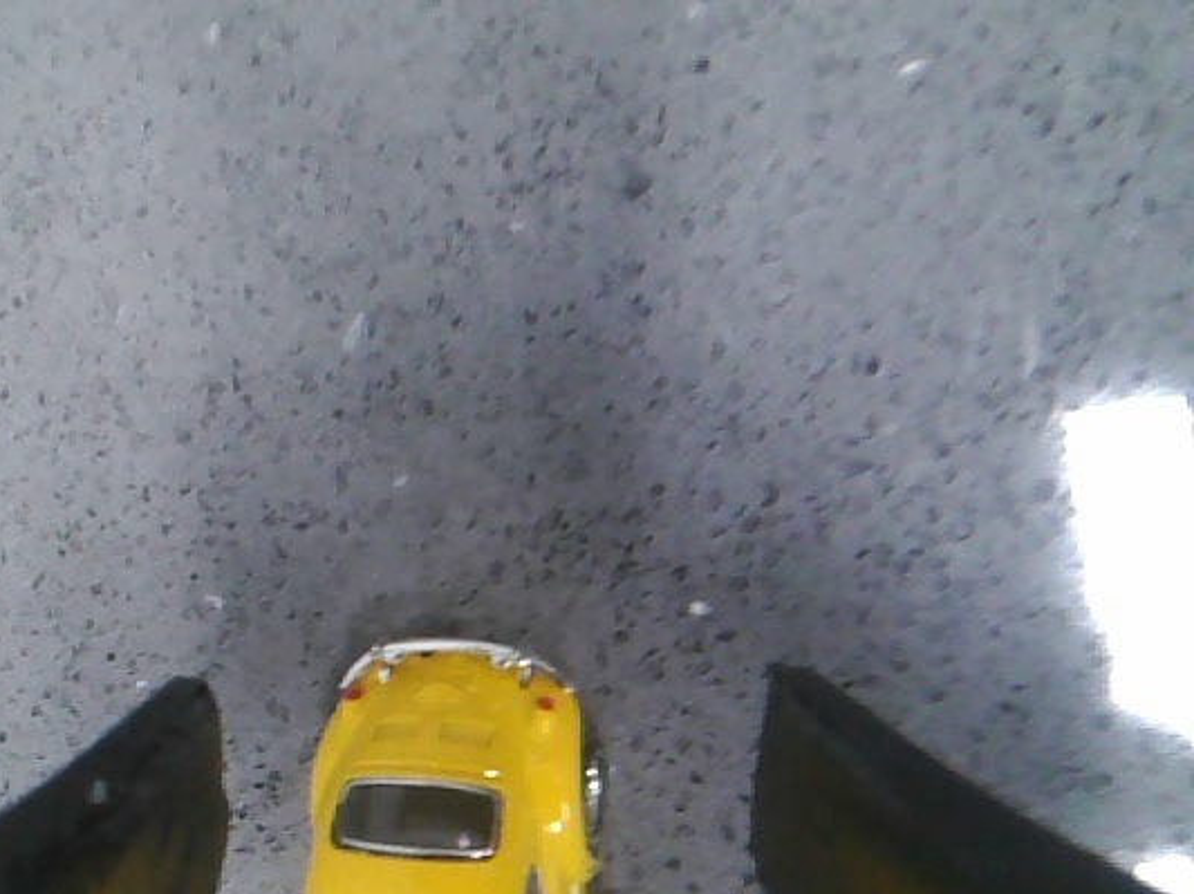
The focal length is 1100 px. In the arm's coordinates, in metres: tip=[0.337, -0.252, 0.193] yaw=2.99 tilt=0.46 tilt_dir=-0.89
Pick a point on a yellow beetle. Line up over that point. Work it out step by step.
Yellow beetle: at (455, 767)
Where the gripper would land: (598, 685)
Gap right in the picture ≈ -0.015 m
Gap up in the picture ≈ -0.009 m
Picture right, in the arm's axes = (cos(yaw), sin(yaw)) = (cos(2.99), sin(2.99)) = (-0.989, 0.151)
Picture up, in the arm's axes = (-sin(yaw), cos(yaw)) = (-0.151, -0.989)
Move = gap right × picture right + gap up × picture up = -0.015 × (-0.989, 0.151) + (-0.009) × (-0.151, -0.989) = (0.016, 0.007) m
New position = tip + move = (0.337, -0.252) + (0.016, 0.007) = (0.353, -0.245) m
Length of the move = √(0.016² + 0.007²) = 0.017 m
Lined up before the move (within 0.02 m)? 0.017 < 0.02, so yes
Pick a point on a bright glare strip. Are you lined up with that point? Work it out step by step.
Bright glare strip: at (1132, 447)
Where the gripper would land: (598, 685)
Gap right in the picture ≈ 0.073 m
Gap up in the picture ≈ 0.040 m
Picture right, in the arm's axes = (cos(yaw), sin(yaw)) = (cos(2.99), sin(2.99)) = (-0.989, 0.151)
Picture up, in the arm's axes = (-sin(yaw), cos(yaw)) = (-0.151, -0.989)
Move = gap right × picture right + gap up × picture up = 0.073 × (-0.989, 0.151) + 0.040 × (-0.151, -0.989) = (-0.078, -0.029) m
New position = tip + move = (0.337, -0.252) + (-0.078, -0.029) = (0.259, -0.281) m
Length of the move = √((-0.078)² + (-0.029)²) = 0.083 m
Lined up (within 0.02 m)? 0.083 ≥ 0.02, so no
